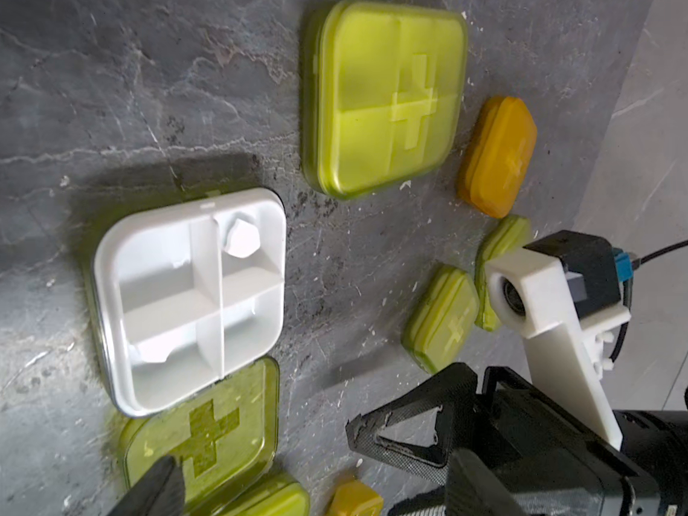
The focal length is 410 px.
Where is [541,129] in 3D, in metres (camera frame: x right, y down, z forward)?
(0.180, -0.111, 0.388)

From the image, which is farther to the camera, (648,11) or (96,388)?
(648,11)

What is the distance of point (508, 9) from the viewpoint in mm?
266

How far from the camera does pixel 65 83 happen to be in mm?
97

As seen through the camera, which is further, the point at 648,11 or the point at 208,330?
the point at 648,11

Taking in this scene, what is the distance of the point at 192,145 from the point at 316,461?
206mm

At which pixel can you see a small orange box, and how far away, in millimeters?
(497, 156), 275 millimeters

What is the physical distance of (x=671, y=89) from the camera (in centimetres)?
60.9

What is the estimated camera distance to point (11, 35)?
0.284 ft

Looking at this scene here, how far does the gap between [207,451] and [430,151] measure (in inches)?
6.52

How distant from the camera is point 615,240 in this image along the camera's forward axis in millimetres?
662

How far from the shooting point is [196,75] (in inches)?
4.82

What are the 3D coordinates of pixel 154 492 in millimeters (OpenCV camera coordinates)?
(-37, 42, 76)

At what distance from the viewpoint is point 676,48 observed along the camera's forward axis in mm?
602

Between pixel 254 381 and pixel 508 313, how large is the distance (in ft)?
0.404

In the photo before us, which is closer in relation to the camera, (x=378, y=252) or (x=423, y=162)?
(x=423, y=162)

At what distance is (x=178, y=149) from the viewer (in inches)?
4.95

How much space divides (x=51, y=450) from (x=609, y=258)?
0.729 feet
